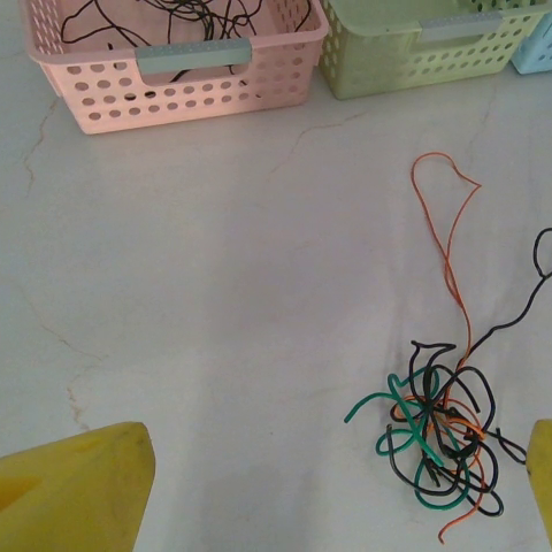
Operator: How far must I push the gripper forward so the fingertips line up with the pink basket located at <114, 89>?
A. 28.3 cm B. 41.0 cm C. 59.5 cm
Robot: A
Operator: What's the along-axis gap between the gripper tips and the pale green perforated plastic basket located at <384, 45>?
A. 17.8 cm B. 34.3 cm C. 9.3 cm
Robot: B
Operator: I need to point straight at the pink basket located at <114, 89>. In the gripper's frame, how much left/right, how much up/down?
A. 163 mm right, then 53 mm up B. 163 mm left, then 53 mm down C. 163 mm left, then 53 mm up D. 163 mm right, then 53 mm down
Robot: C
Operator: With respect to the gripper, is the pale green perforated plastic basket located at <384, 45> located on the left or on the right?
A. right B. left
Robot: A
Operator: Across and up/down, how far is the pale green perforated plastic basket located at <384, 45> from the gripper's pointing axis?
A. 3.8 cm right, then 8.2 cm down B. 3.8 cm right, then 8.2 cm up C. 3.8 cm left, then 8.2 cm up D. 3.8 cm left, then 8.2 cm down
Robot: B
